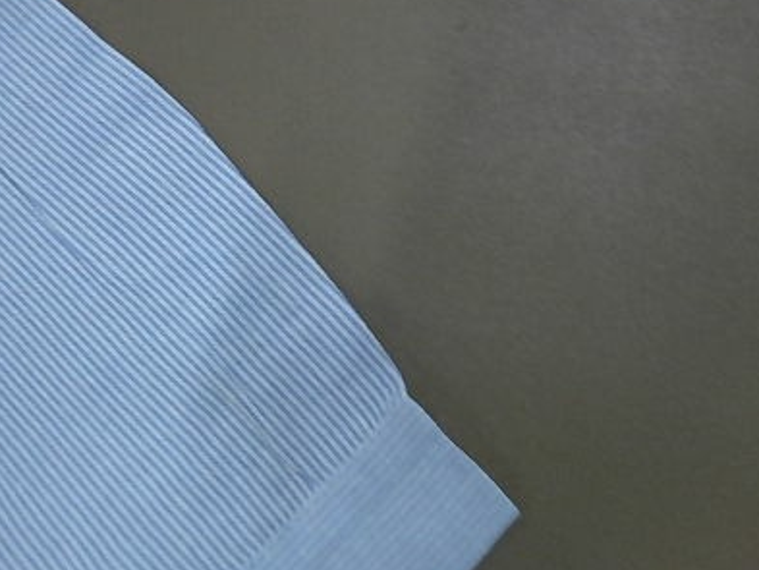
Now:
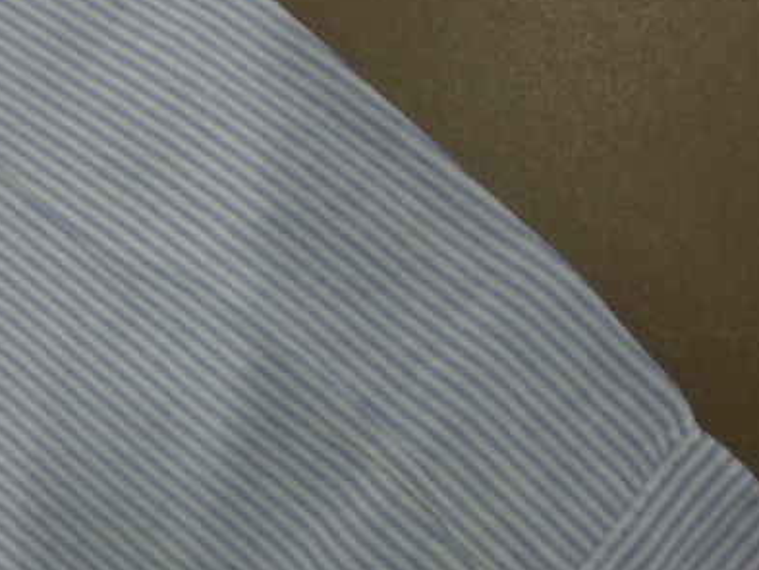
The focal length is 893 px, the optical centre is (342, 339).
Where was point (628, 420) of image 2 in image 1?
[376, 396]
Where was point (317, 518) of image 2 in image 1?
[194, 435]
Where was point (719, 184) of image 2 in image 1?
[443, 269]
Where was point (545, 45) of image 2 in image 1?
[357, 179]
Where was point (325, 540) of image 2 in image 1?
[197, 447]
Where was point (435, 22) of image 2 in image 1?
[297, 159]
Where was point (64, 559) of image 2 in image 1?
[46, 443]
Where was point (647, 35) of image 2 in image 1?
[414, 180]
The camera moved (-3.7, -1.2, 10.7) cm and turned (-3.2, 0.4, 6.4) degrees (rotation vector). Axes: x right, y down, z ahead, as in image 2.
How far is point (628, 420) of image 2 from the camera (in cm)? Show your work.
Match in image 1: (376, 396)
Lens distortion: small
Corrected for the turn = (376, 396) rotated by (3.2, -0.4, -6.4) degrees = (373, 342)
Parallax in x = 373 − 628 = -255 px
Pixels from centre = 373 − 342 = 31 px
Depth = (focal length × move right − pixels from centre × move ahead) / parallax = (893 × (-3.7) − 31 × 10.7) / (-255) = (-3304.1 − 331.7) / (-255) = -3635.8 / (-255) = 14.3 cm
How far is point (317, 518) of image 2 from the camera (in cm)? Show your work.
Match in image 1: (194, 435)
Lens distortion: small
Corrected for the turn = (194, 435) rotated by (3.2, -0.4, -6.4) degrees = (197, 401)
Parallax in x = 197 − 317 = -120 px
Pixels from centre = 197 − 342 = -145 px
Depth = (focal length × move right − pixels from centre × move ahead) / parallax = (893 × (-3.7) − (-145) × 10.7) / (-120) = (-3304.1 − (-1551.5)) / (-120) = -1752.6 / (-120) = 14.6 cm
